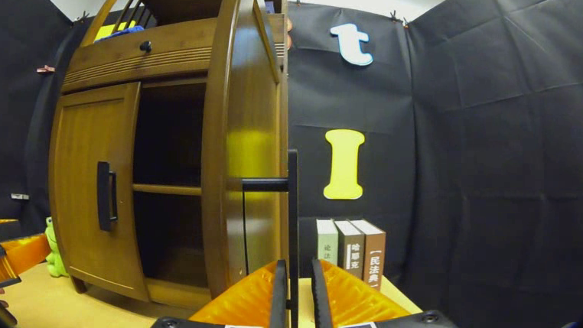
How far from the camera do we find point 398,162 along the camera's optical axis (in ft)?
3.340

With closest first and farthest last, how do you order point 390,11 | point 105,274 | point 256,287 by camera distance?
point 256,287 → point 105,274 → point 390,11

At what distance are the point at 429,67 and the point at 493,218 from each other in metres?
0.799

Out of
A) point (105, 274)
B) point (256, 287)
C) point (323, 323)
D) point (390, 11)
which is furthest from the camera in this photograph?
point (390, 11)

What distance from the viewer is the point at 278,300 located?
3.66 inches

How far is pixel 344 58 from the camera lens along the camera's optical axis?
3.367 ft

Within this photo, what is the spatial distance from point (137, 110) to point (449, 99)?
1060 mm

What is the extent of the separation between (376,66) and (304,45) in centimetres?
37.2

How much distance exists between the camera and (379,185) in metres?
1.007

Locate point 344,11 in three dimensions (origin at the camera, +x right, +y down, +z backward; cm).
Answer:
(29.8, -95.3, -109.5)

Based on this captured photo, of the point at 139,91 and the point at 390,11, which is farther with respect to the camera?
the point at 390,11

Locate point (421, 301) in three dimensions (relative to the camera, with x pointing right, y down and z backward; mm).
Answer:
(554, 681, -789)

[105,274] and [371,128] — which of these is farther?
[371,128]

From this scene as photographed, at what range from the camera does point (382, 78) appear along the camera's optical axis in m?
1.046

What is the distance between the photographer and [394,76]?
1.053 m

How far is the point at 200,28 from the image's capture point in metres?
0.411

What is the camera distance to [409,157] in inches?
40.25

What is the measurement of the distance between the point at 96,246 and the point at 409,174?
3.777ft

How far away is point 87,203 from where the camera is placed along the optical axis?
37.4 centimetres

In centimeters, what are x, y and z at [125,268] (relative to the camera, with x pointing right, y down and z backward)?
(-33.7, 25.0, -37.6)

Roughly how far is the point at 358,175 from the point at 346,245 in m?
0.597

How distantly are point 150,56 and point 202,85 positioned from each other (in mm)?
147

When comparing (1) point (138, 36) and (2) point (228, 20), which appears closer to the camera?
(2) point (228, 20)
